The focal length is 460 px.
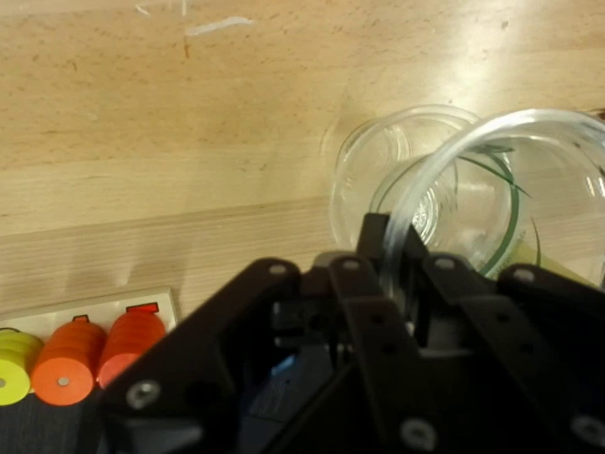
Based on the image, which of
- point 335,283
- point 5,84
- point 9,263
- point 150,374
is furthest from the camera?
point 9,263

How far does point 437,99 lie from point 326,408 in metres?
0.294

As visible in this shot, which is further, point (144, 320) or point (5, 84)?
point (144, 320)

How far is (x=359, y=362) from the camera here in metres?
0.082

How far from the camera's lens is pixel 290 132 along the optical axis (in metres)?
0.319

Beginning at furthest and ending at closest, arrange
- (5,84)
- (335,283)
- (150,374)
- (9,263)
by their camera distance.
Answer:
(9,263)
(5,84)
(335,283)
(150,374)

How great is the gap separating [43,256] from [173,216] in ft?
0.299

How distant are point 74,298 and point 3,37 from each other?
0.174 metres

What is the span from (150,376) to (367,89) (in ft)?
0.897

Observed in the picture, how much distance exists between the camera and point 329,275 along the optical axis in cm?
12.4

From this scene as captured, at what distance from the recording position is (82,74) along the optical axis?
0.942 ft

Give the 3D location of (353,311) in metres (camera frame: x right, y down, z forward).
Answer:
(0.011, 0.018, 0.098)

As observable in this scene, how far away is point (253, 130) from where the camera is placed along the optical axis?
0.314 meters

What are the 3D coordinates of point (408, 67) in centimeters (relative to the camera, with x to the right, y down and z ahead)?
(7.3, -11.0, 31.8)

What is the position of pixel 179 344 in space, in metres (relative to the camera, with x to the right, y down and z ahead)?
(-0.025, 0.024, 0.093)

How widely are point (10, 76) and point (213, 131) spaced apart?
0.403 feet

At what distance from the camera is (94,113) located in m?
0.295

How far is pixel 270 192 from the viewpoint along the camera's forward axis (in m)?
0.332

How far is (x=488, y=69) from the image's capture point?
329mm

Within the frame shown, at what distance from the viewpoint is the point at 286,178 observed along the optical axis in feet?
1.084

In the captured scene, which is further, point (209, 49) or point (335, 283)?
point (209, 49)

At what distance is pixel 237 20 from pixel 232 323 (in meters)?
0.244

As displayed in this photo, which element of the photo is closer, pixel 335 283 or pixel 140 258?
pixel 335 283
